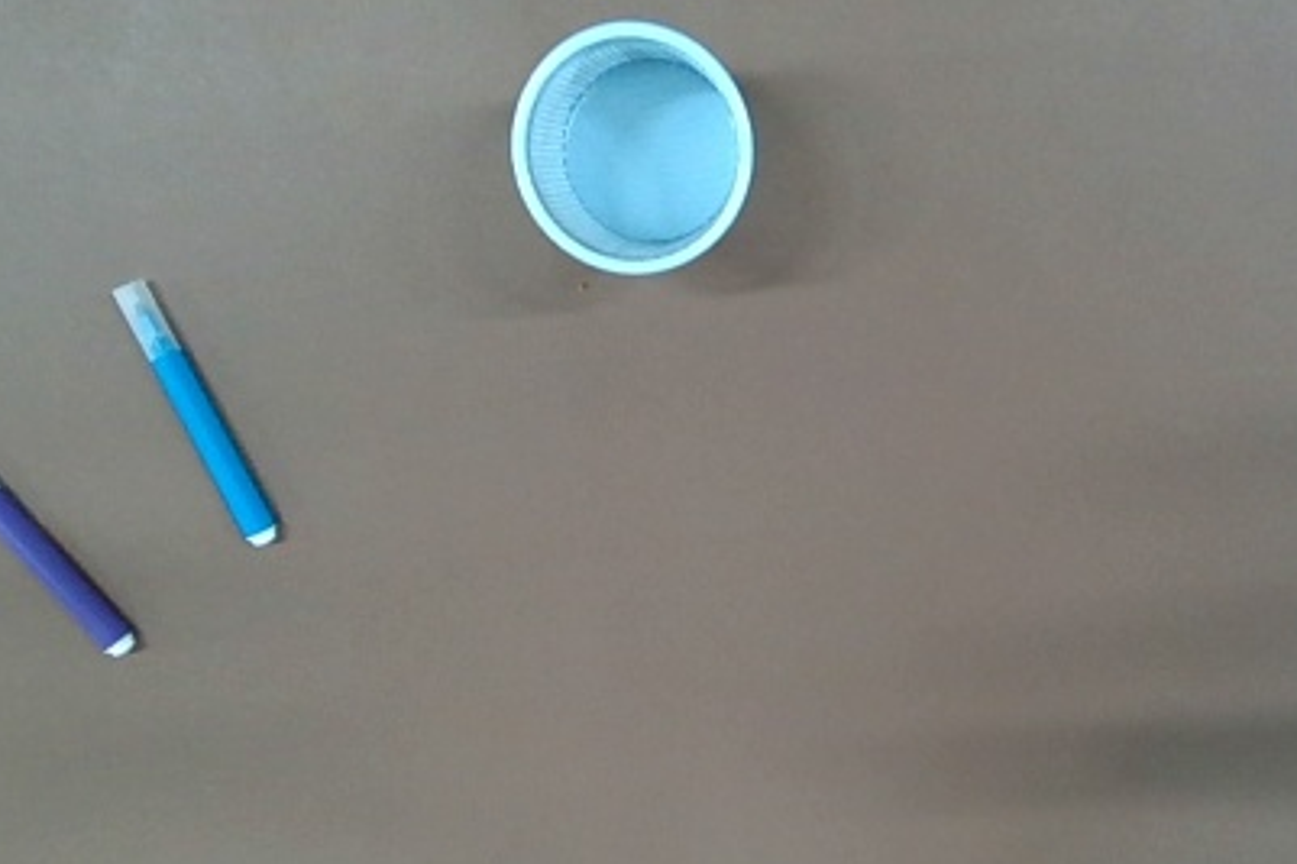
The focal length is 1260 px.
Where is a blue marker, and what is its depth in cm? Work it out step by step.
Position in the image: (169, 360)
Opposite edges: (127, 282), (267, 541)
Size in pixels = sqrt((267 - 127)^2 + (541 - 282)^2) = 294 px
True size: about 13.4 cm
Distance = focal length * true size / size in pixels = 1260 * 13.4 / 294 = 57.4 cm
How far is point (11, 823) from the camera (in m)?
0.662
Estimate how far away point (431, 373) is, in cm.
58.8
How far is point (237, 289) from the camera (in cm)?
57.6
